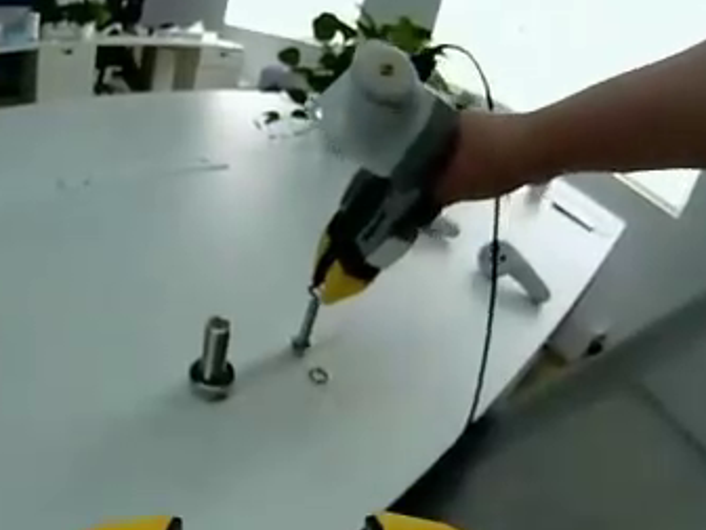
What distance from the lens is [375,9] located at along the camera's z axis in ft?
9.088

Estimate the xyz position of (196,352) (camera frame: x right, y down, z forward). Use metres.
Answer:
(-0.135, 0.075, 0.364)

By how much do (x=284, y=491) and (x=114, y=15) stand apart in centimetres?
414.5

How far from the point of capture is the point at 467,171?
11.30 inches

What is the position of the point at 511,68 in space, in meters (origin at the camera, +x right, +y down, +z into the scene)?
(1.035, -1.235, 2.492)

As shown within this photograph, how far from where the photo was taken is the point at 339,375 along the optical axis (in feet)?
1.304

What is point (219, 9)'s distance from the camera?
401.3 cm

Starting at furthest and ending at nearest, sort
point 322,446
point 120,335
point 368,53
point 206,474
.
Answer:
1. point 120,335
2. point 322,446
3. point 206,474
4. point 368,53

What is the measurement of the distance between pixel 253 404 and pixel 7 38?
10.983ft

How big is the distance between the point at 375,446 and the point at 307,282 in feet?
0.735

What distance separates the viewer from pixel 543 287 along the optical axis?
65.4 centimetres

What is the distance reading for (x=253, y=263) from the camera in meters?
0.510

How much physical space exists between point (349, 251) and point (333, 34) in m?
0.842

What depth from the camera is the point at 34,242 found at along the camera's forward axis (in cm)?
42.2

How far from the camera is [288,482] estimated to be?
287 millimetres

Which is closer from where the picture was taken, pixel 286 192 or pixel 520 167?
pixel 520 167

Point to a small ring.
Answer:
(318, 375)

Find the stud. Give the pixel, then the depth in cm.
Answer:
(213,354), 31.3 cm

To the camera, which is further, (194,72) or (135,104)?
(194,72)
